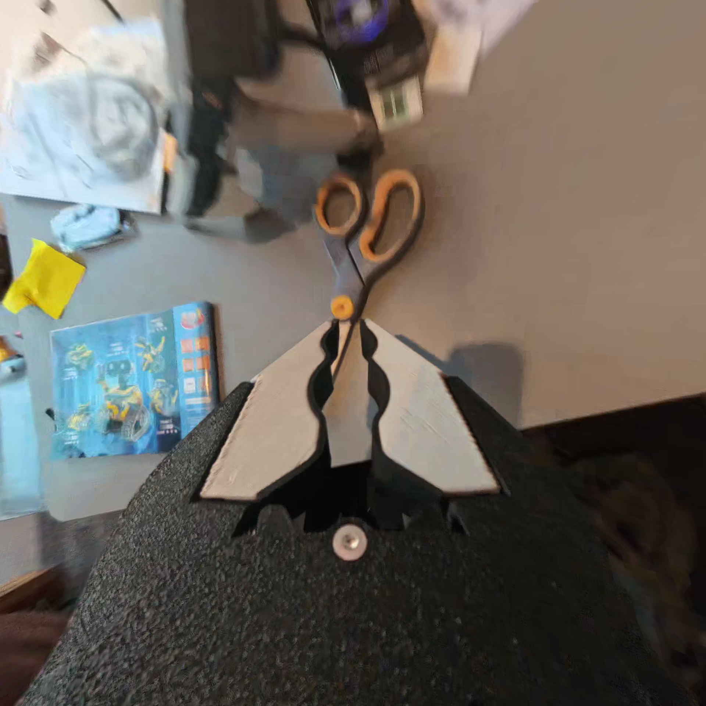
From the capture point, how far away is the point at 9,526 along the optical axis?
1.323 metres

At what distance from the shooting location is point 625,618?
0.152 feet

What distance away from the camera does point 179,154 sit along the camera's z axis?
0.173 meters

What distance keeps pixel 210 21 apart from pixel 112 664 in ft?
0.681

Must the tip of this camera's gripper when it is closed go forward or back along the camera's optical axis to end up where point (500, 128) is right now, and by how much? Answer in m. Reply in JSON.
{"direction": "forward", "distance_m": 0.054}

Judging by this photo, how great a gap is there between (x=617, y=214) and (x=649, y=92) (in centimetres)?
7.7

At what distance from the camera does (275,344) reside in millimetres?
244

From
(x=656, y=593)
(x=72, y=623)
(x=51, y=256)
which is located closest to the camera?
(x=72, y=623)

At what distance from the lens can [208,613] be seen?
4.3cm

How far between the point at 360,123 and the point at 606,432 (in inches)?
17.87

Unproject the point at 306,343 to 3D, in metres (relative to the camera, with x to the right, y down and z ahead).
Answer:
(-0.018, -0.004, 0.115)

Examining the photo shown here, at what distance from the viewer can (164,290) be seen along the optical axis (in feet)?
0.896

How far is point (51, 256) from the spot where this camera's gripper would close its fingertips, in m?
0.338

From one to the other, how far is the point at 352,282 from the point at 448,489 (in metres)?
0.178

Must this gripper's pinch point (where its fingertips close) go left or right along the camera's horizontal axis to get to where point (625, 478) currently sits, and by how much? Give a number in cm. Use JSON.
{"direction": "right", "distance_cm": 34.8}

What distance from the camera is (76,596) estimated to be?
3.981 feet

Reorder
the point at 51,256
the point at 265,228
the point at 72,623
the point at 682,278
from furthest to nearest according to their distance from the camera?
the point at 51,256, the point at 265,228, the point at 682,278, the point at 72,623

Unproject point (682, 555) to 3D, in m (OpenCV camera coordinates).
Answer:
(0.410, 0.252, 0.369)

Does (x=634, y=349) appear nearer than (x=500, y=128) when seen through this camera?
Yes

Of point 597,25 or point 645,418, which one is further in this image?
point 645,418

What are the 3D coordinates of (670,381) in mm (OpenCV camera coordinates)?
(191, 17, 178)

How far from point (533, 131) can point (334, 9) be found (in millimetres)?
177

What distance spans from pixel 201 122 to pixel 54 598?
1907mm

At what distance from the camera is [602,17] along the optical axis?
193 mm

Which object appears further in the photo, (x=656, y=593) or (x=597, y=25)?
(x=656, y=593)

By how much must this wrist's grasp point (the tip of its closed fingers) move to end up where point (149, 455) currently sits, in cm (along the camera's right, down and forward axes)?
(-18.4, 10.6, 11.6)

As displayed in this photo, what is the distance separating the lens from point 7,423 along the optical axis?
0.415 metres
